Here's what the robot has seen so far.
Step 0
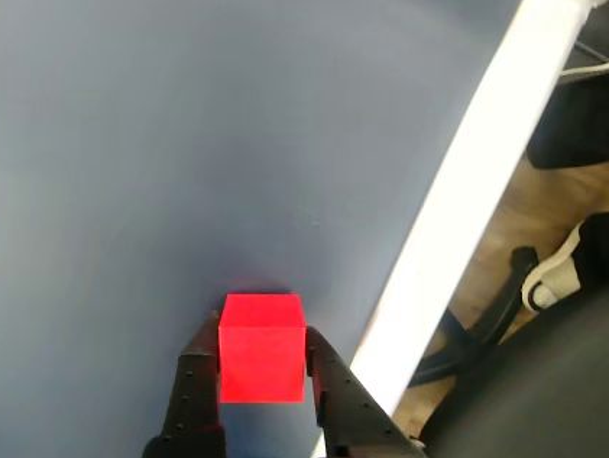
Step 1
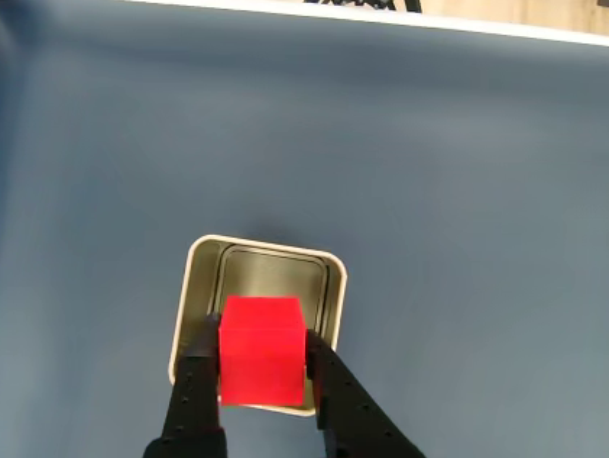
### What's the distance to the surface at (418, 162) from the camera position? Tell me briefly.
Approximately 26.6 centimetres.

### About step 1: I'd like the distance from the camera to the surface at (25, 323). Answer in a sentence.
The camera is 23.7 centimetres from the surface at (25, 323).

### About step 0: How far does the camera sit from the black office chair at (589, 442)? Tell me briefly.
About 48.9 centimetres.

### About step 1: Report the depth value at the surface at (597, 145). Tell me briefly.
Looks like 26.8 centimetres.

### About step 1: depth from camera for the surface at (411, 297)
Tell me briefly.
Somewhere near 25.8 centimetres.

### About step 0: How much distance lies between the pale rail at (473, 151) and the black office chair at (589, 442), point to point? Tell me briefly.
Roughly 54.5 centimetres.

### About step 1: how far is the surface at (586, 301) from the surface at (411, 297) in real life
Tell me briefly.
About 11.7 centimetres.

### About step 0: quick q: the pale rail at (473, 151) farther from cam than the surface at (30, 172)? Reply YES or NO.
YES

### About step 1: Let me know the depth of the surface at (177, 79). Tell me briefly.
25.5 centimetres or so.

